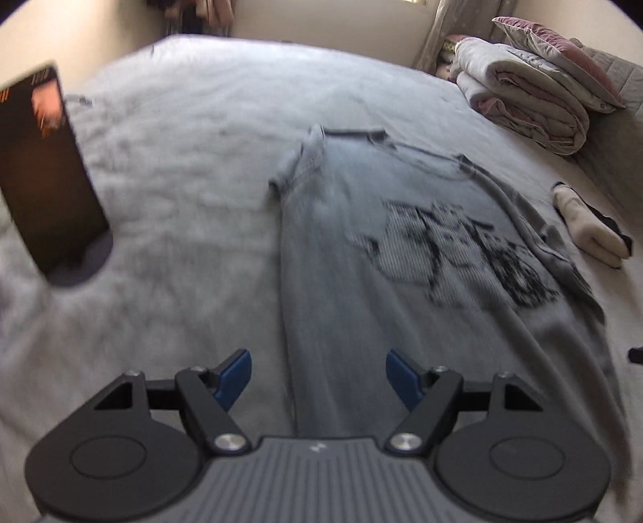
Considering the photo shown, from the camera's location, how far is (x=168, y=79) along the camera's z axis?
0.554 metres

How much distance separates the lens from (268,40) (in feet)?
5.629

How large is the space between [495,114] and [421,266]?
0.889m

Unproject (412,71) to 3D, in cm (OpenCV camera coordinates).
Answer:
(41.4, -92.2, 102.8)

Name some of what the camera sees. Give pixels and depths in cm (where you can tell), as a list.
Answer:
- grey bedsheet [181, 201]: 27.4 cm
- grey knit sweater [402, 250]: 27.8 cm
- stand [48, 169]

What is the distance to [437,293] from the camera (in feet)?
0.822

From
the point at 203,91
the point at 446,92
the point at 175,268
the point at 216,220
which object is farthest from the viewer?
the point at 446,92

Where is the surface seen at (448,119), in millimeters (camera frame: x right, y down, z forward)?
(332, -416, 629)

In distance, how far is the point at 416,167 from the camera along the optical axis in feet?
1.319

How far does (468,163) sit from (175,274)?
488mm

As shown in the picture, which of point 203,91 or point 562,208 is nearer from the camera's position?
point 562,208

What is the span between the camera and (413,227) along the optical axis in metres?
0.304

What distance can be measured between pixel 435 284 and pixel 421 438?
0.216 m

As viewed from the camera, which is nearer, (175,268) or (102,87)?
(175,268)

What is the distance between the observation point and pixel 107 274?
212 millimetres

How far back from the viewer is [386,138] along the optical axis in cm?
44.6

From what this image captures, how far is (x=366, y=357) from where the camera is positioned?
0.670 feet

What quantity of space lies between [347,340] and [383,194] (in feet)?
0.655
